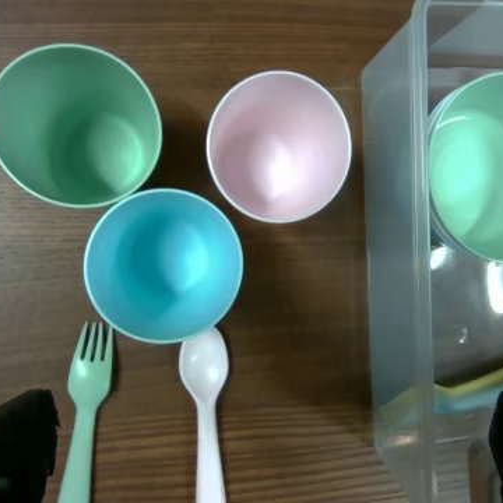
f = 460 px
* **planar fingertip move to the pink cup at <280, 146>:** Right by 0.3 cm and up by 0.1 cm
* **approach-axis distance from the gripper tips to the blue cup at <165, 259>:** 19.6 cm
* **the blue cup at <165, 259> side relative to gripper (left/right):** Left
* **measured fingertip distance to the green fork at <94, 355>:** 23.2 cm
* **L/R offset from the gripper to the white spoon at <201, 355>:** Left by 5.0 cm
* **approach-axis distance from the gripper tips to the white spoon at <201, 355>:** 17.3 cm
